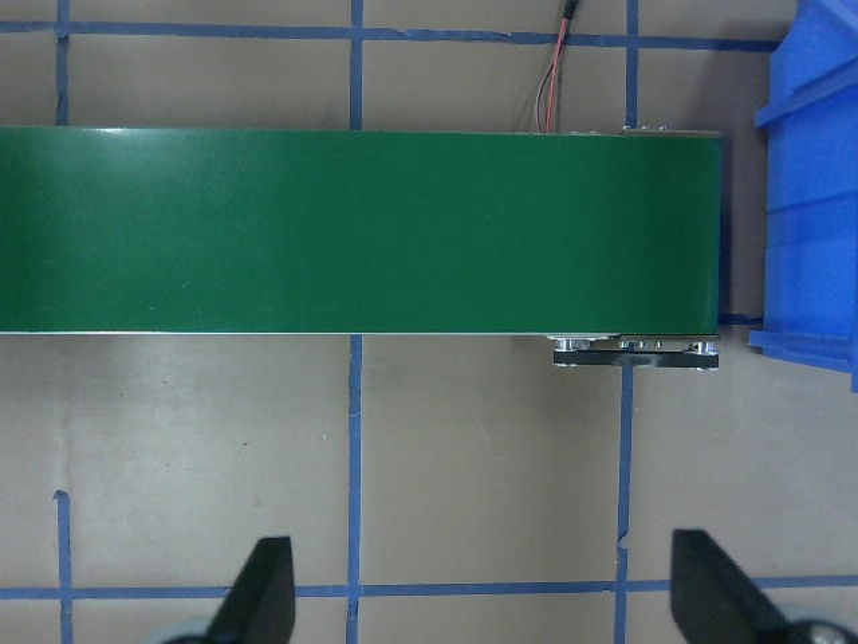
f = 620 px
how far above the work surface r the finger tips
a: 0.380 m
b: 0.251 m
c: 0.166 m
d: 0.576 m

a

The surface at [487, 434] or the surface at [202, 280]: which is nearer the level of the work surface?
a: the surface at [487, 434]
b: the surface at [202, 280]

a

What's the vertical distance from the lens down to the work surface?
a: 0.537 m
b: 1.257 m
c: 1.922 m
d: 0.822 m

a

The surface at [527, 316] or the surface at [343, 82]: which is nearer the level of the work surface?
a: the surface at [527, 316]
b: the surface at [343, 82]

b

